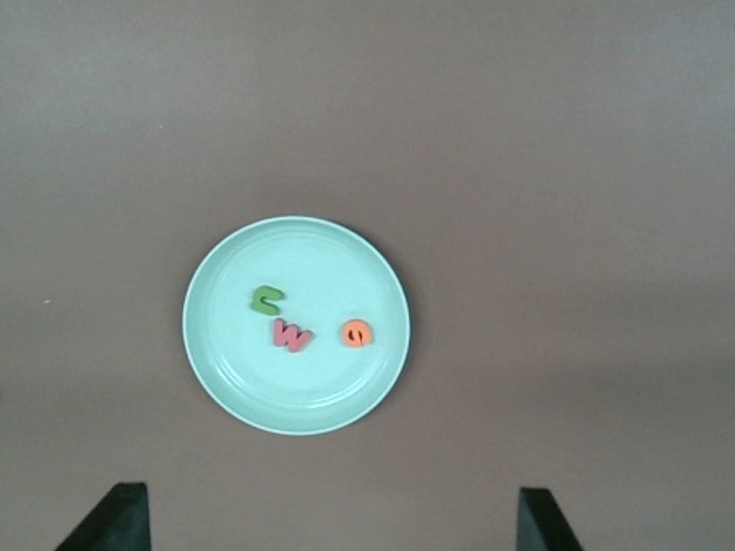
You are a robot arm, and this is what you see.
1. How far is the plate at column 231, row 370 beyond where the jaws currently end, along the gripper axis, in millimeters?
Close to 403 millimeters.
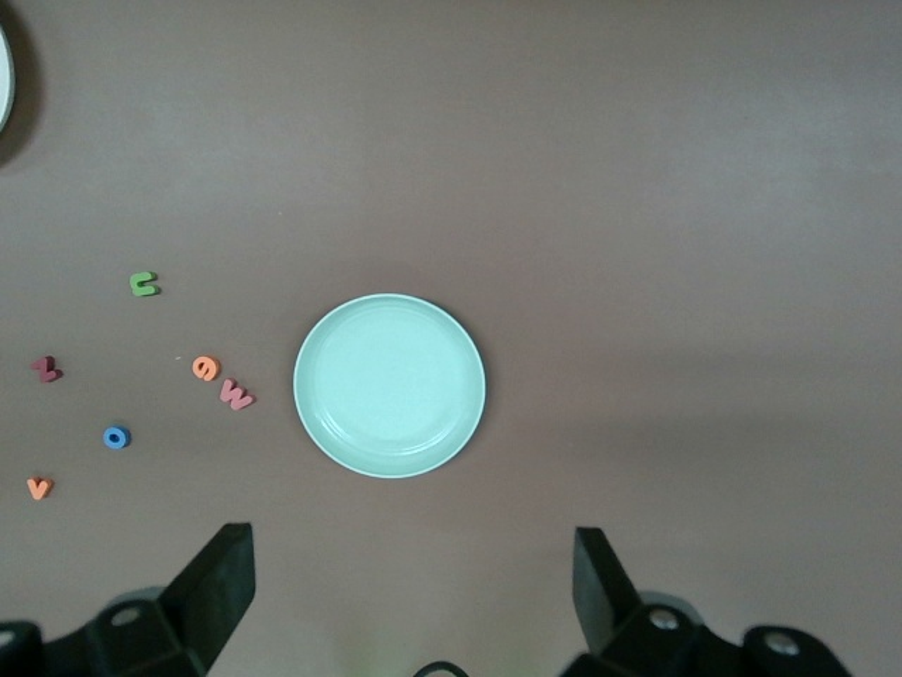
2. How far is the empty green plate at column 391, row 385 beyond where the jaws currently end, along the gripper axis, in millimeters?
Close to 419 millimeters.
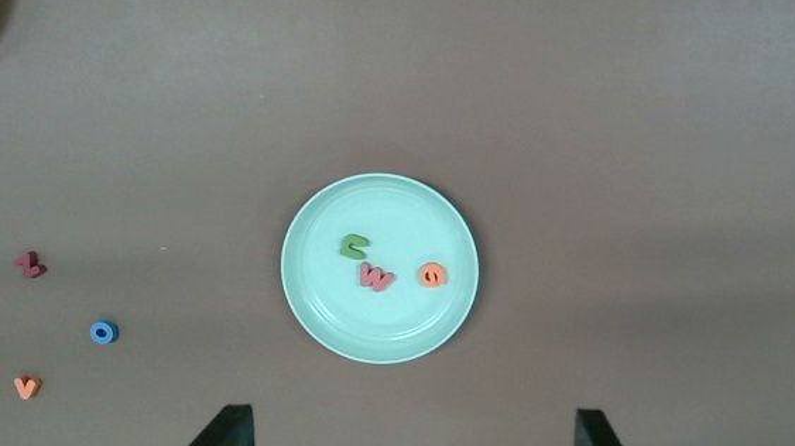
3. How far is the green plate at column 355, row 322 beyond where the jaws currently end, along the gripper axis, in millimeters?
Close to 406 millimeters.
